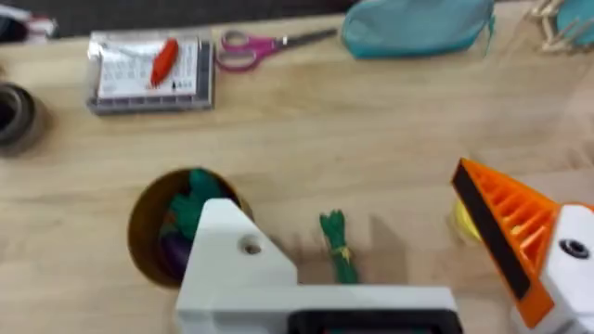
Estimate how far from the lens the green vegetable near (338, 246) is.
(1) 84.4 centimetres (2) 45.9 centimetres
2
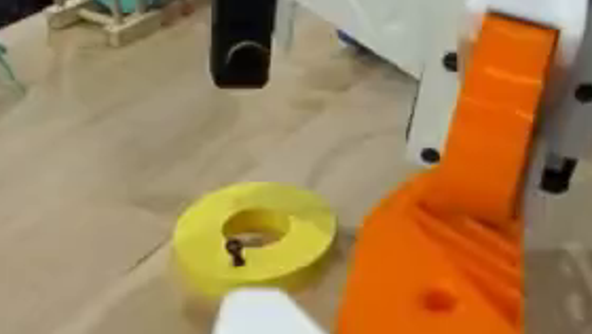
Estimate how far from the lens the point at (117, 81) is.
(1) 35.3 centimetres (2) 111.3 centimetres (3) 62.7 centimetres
3
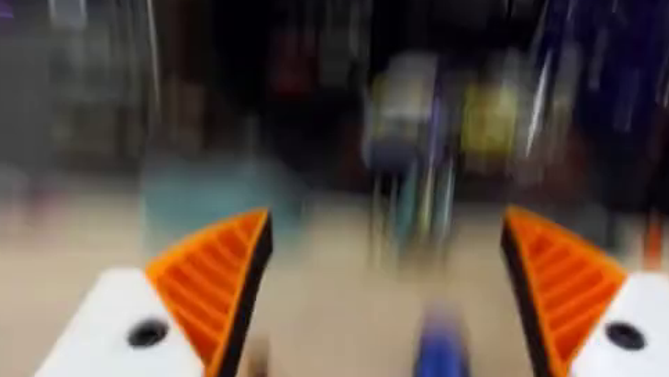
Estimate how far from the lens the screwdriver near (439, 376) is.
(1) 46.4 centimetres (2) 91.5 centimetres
1
